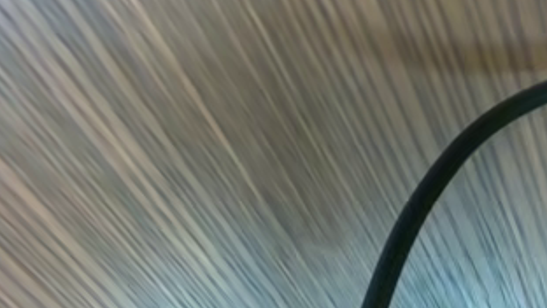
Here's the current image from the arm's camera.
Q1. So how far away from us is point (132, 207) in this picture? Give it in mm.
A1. Depth: 106 mm.

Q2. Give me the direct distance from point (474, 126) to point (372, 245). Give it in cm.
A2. ~3.0 cm

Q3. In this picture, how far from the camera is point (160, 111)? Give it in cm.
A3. Around 9.7 cm.

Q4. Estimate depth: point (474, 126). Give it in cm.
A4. Approximately 9.3 cm.

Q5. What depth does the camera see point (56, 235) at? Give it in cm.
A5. Estimated at 11.0 cm.

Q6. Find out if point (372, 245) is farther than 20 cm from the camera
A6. no

